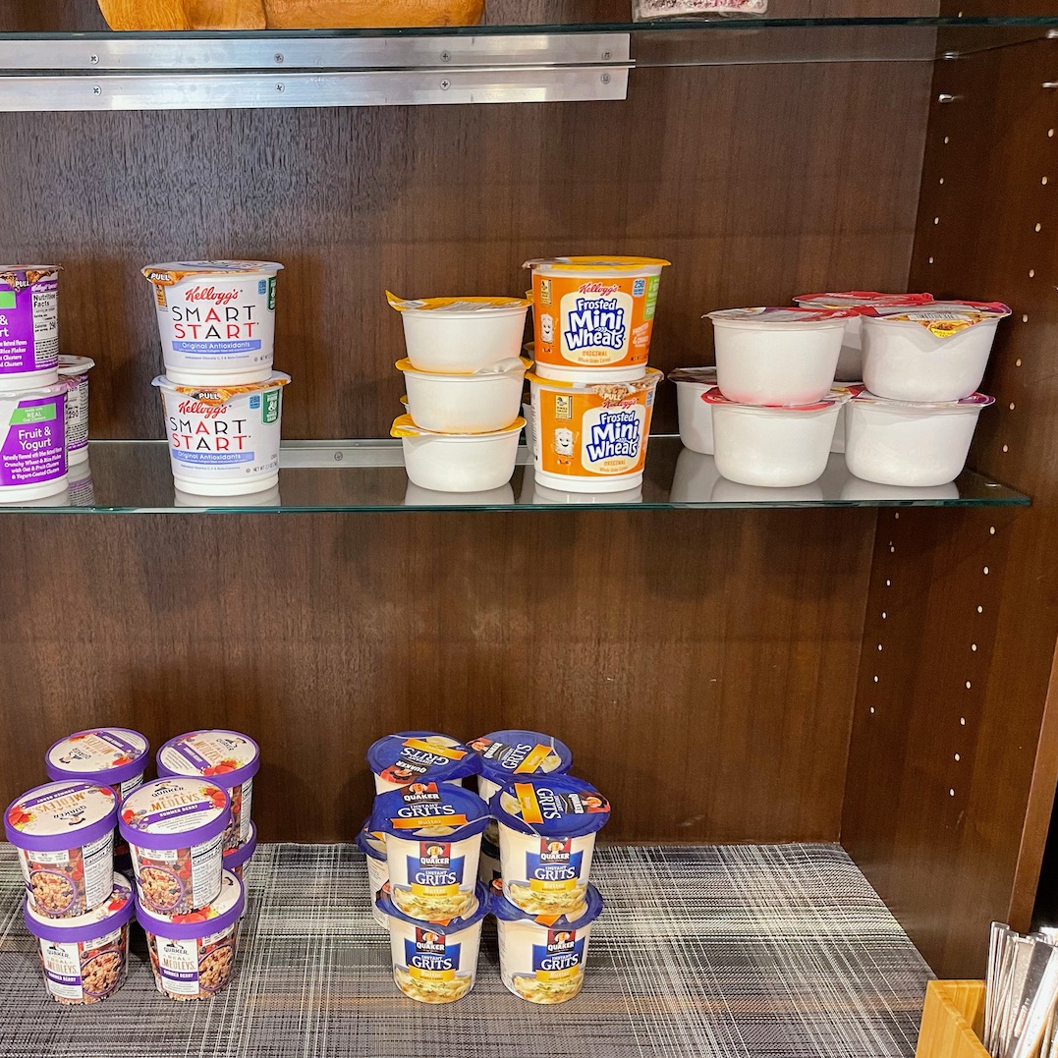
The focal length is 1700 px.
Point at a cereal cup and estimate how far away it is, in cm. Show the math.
Position in the image: (547, 840)
Opposite edges: (538, 913), (556, 775)
Span in pixels = sqrt((556 - 538)^2 + (913 - 775)^2) = 139 px
Actual span: about 10.1 cm
Distance = focal length * actual span / span in pixels = 1700 * 10.1 / 139 = 123.5 cm
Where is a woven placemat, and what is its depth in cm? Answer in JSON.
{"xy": [332, 975], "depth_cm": 129.7}
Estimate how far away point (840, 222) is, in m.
1.304
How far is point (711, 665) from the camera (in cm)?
140.8
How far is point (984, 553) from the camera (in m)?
1.207
